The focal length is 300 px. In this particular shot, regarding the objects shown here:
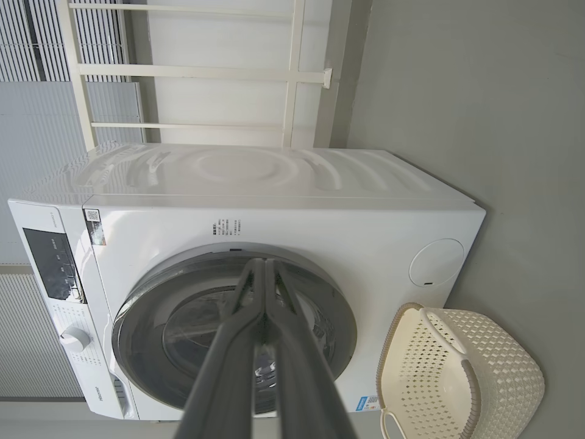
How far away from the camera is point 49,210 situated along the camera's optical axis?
15.91 inches

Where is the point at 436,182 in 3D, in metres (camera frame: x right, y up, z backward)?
(0.275, 0.071, -0.613)

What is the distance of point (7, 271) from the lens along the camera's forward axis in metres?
1.229

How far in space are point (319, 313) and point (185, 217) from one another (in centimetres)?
27.7

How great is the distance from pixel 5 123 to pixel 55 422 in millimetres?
1797

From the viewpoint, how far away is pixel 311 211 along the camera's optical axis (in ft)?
1.541

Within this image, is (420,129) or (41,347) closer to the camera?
(420,129)

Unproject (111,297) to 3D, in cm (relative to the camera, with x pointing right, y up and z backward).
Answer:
(-31.7, -13.7, -48.7)

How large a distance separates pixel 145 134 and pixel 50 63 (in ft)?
1.334

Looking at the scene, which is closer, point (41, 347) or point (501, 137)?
point (501, 137)

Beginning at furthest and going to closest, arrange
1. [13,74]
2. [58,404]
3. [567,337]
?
[58,404] → [13,74] → [567,337]

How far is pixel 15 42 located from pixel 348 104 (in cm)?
118.4

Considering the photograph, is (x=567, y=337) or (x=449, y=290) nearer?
(x=567, y=337)

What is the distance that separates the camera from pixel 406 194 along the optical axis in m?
0.547

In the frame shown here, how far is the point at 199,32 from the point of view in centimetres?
99.1

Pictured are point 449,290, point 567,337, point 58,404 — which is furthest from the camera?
point 58,404

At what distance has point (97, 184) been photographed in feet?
1.555

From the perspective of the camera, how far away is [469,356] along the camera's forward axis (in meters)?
0.426

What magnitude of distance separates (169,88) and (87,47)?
0.310 meters

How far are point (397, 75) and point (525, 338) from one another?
672 millimetres

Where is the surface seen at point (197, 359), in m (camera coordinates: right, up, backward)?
(-0.201, -0.297, -0.611)

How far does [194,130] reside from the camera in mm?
1100

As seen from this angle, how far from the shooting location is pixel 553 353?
17.19 inches
